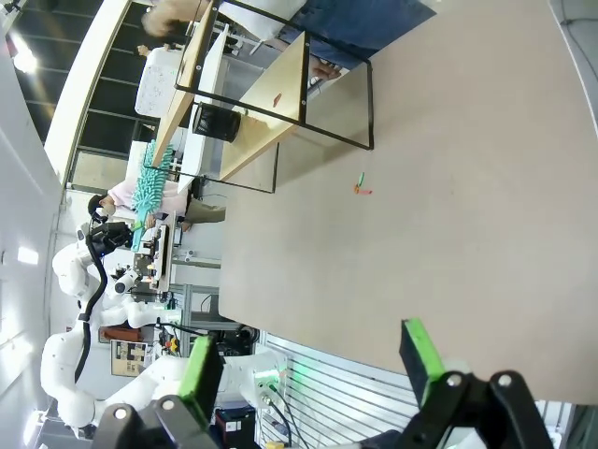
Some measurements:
> What's the range from the camera to point x=581, y=295 (meters)? Digits only.
0.264
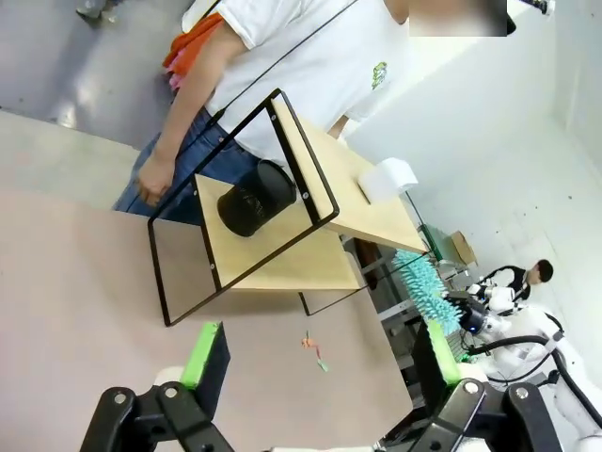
> What's the range from the camera to point x=580, y=340 (meters)? Digits only.
2.432
